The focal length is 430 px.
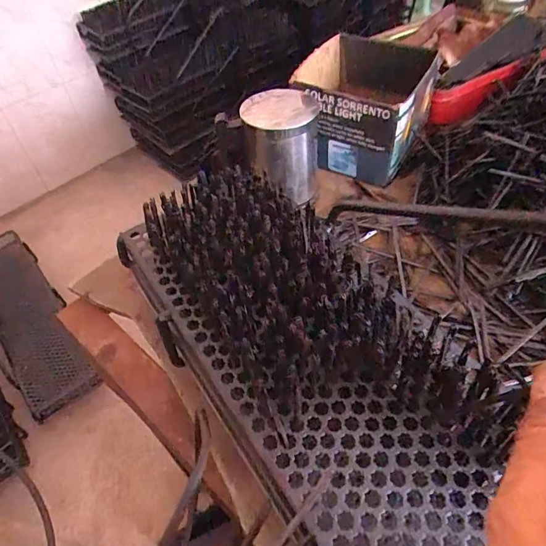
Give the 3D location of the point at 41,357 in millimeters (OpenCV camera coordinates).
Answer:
(-620, 225, 1157)

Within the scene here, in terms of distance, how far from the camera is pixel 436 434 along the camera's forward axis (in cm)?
24.0

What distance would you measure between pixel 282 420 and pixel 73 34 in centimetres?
135.0

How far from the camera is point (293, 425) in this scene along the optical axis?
0.805ft

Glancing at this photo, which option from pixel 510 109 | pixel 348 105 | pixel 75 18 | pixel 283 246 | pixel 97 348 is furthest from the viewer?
pixel 75 18

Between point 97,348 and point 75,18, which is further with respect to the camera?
point 75,18

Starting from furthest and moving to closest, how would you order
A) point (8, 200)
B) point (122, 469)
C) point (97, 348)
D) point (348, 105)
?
point (8, 200) → point (122, 469) → point (348, 105) → point (97, 348)

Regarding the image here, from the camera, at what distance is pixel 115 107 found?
56.78 inches

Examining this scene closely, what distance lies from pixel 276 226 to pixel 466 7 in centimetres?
64.5

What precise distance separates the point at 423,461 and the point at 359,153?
36.6 cm

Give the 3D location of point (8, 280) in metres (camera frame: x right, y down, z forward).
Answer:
(-0.753, 0.022, 1.232)

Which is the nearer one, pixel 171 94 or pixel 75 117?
pixel 171 94

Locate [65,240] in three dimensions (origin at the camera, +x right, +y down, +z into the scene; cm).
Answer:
(-65.2, -10.2, 135.7)

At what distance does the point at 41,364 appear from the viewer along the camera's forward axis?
3.757ft

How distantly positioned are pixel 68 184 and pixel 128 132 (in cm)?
27.7

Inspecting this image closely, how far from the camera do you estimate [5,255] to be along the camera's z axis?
1.235 m

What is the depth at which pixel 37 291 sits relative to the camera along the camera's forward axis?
1.237 metres

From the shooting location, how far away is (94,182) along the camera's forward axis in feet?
4.962

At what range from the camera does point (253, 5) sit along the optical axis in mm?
1369

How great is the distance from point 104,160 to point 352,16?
1035mm

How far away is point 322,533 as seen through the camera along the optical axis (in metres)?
0.210

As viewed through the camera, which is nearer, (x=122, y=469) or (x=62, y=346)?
(x=122, y=469)

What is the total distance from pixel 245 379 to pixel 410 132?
1.247ft
